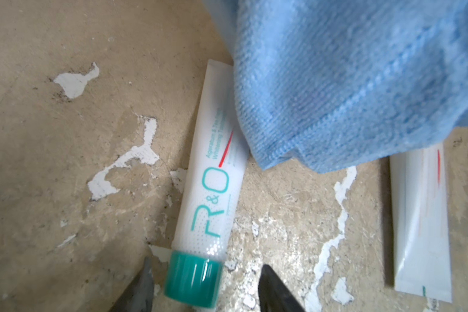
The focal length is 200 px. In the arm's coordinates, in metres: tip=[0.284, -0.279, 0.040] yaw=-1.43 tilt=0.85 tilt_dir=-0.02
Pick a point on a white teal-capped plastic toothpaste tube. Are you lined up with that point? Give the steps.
White teal-capped plastic toothpaste tube: pixel (220, 149)
Spot straight below the gripper: (209, 277)
Error right in the image ≈ 0.008 m
Error up in the image ≈ 0.064 m
Image right, in the arm's axes = (cos(yaw), sin(yaw)) = (cos(-1.43), sin(-1.43)) = (0.140, -0.990)
Image up, in the arm's axes = (-sin(yaw), cos(yaw)) = (0.990, 0.140)
Move = error right × image right + error up × image up = 0.008 × (0.140, -0.990) + 0.064 × (0.990, 0.140) = (0.064, 0.001) m
New position = tip + move = (0.284, -0.279) + (0.064, 0.001) = (0.348, -0.278) m
Distance to move = √(0.064² + 0.001²) = 0.064 m
Lined up (within 0.02 m)? 0.064 ≥ 0.02, so no
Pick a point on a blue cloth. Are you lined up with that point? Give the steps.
Blue cloth: pixel (367, 66)
Spot straight below the gripper: (209, 277)
Error right in the image ≈ 0.039 m
Error up in the image ≈ 0.061 m
Image right, in the arm's axes = (cos(yaw), sin(yaw)) = (cos(-1.43), sin(-1.43)) = (0.140, -0.990)
Image up, in the arm's axes = (-sin(yaw), cos(yaw)) = (0.990, 0.140)
Move = error right × image right + error up × image up = 0.039 × (0.140, -0.990) + 0.061 × (0.990, 0.140) = (0.066, -0.030) m
New position = tip + move = (0.284, -0.279) + (0.066, -0.030) = (0.350, -0.309) m
Distance to move = √(0.066² + (-0.030)²) = 0.072 m
Lined up (within 0.02 m)? 0.072 ≥ 0.02, so no
